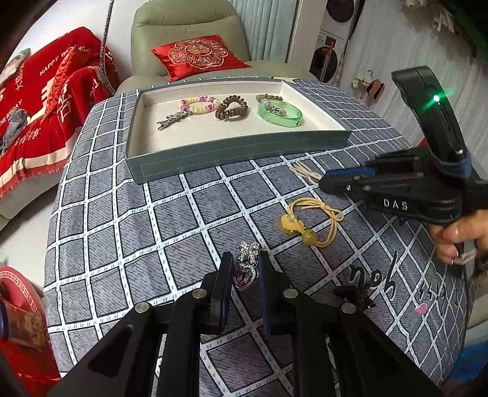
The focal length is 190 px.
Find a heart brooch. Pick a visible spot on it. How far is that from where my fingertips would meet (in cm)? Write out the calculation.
Where the fingertips would meet: at (245, 257), depth ≈ 13.1 cm
Heart brooch: at (245, 269), depth ≈ 12.7 cm
Ahead = object depth - fingertip depth = 12.7 - 13.1 = -0.4 cm
Right of the fingertips ≈ 0.0 cm
Down from the fingertips ≈ 0.7 cm
Straight-line distance = √(ahead² + right² + down²) = √((-0.4)² + 0.0² + 0.7²) = 0.8 cm
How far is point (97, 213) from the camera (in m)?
0.15
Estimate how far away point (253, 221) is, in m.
0.16
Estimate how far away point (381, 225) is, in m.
0.18
